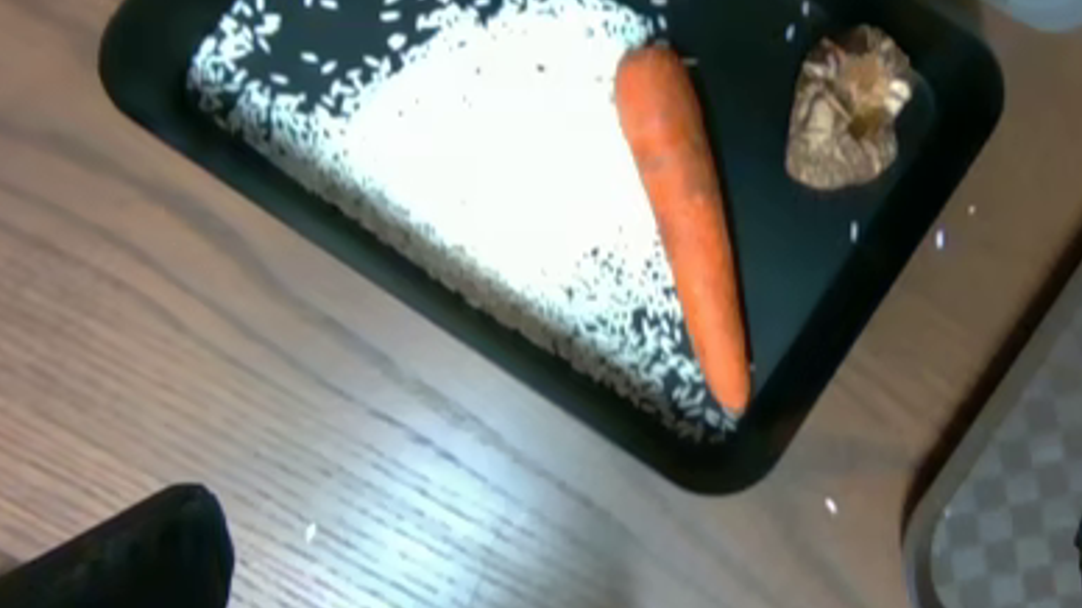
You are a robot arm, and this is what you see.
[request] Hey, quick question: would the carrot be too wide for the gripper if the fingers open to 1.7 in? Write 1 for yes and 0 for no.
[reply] 0
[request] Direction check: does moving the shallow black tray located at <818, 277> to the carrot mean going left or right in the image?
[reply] left
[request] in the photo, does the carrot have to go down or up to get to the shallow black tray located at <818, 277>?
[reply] down
